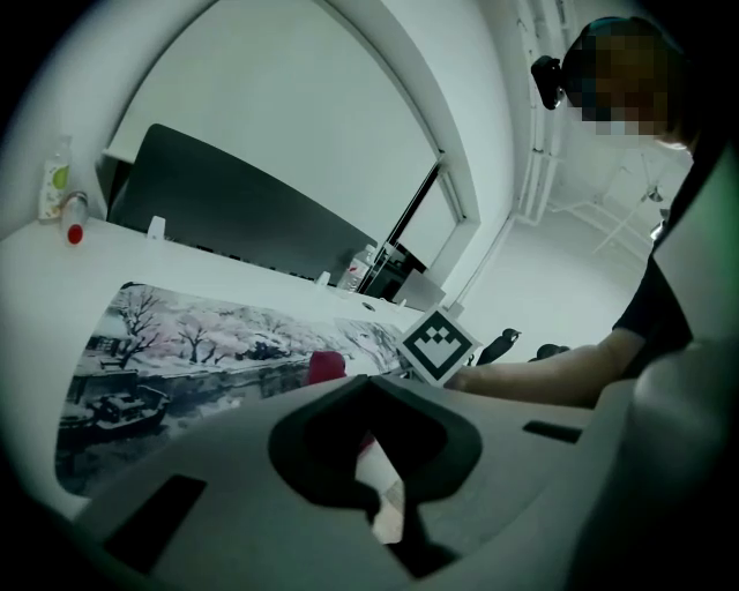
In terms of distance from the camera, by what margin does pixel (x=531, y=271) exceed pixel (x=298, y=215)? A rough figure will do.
163cm.
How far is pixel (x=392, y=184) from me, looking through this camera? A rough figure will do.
84cm.
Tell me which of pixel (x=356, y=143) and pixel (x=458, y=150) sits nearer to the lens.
Pixel (x=356, y=143).
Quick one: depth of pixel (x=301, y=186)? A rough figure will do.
58cm.
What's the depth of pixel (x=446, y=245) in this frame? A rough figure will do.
168cm.
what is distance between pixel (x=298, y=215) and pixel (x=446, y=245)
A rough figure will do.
160cm.
